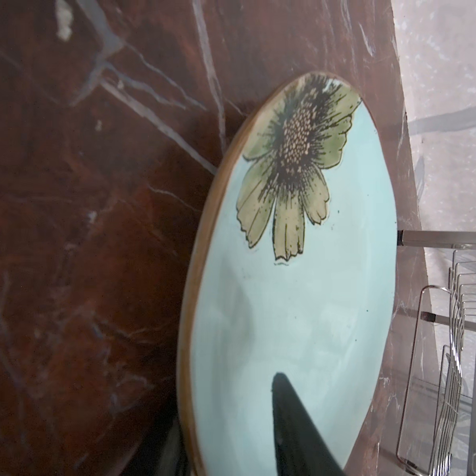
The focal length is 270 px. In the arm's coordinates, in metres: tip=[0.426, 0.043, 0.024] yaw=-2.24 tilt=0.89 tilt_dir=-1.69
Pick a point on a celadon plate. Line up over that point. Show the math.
Celadon plate: at (290, 280)
Spot straight below the gripper: (226, 387)
Gap right in the image ≈ 0.046 m
Gap up in the image ≈ 0.030 m
Image right, in the arm's axes = (cos(yaw), sin(yaw)) = (cos(-2.24), sin(-2.24)) = (-0.620, -0.784)
Image up, in the arm's axes = (-sin(yaw), cos(yaw)) = (0.784, -0.620)
Move = gap right × image right + gap up × image up = 0.046 × (-0.620, -0.784) + 0.030 × (0.784, -0.620) = (-0.005, -0.055) m
Target = tip + move = (0.426, 0.043) + (-0.005, -0.055) = (0.421, -0.012) m
Length of the move = √((-0.005)² + (-0.055)²) = 0.055 m
Lined up already (within 0.02 m)? 0.055 ≥ 0.02, so no
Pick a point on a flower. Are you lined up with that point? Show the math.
Flower: at (296, 146)
Spot straight below the gripper: (226, 387)
Gap right in the image ≈ 0.043 m
Gap up in the image ≈ 0.089 m
Image right, in the arm's axes = (cos(yaw), sin(yaw)) = (cos(-2.24), sin(-2.24)) = (-0.620, -0.784)
Image up, in the arm's axes = (-sin(yaw), cos(yaw)) = (0.784, -0.620)
Move = gap right × image right + gap up × image up = 0.043 × (-0.620, -0.784) + 0.089 × (0.784, -0.620) = (0.043, -0.089) m
Target = tip + move = (0.426, 0.043) + (0.043, -0.089) = (0.469, -0.046) m
Length of the move = √(0.043² + (-0.089)²) = 0.099 m
Lined up (within 0.02 m)? 0.099 ≥ 0.02, so no
